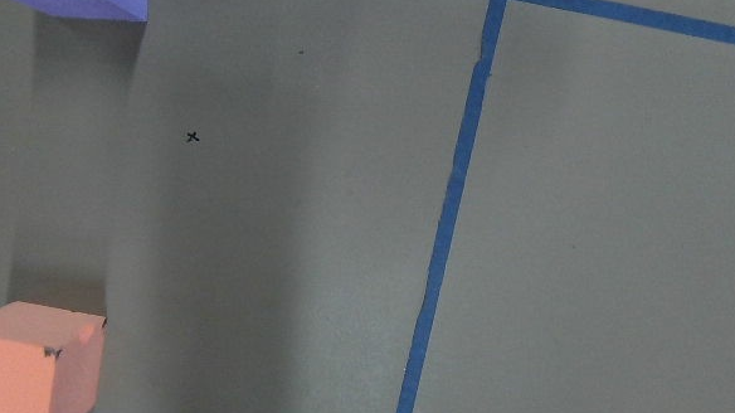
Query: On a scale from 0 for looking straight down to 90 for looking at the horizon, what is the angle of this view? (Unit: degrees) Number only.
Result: 6
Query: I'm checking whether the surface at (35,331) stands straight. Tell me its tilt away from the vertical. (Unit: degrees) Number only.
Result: 1
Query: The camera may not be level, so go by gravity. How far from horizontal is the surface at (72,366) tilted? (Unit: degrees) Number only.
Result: 90
